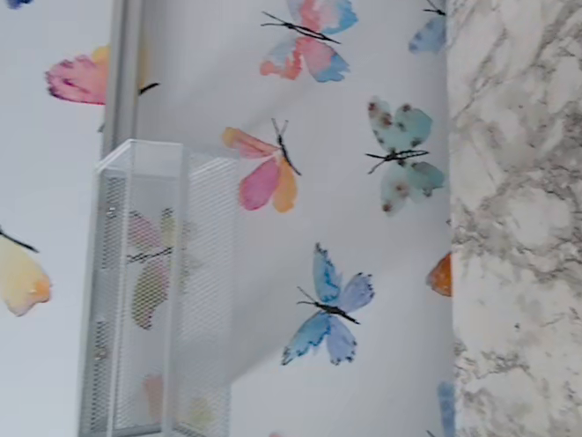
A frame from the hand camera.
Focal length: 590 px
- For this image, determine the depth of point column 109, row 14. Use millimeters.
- I'd say 753mm.
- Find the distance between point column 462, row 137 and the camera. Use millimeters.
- Approximately 673mm.
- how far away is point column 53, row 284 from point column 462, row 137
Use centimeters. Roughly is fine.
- Straight line: 49cm.
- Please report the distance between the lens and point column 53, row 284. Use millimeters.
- I'd estimate 732mm.
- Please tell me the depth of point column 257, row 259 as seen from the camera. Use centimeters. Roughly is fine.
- Roughly 76cm.
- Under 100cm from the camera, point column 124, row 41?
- Yes
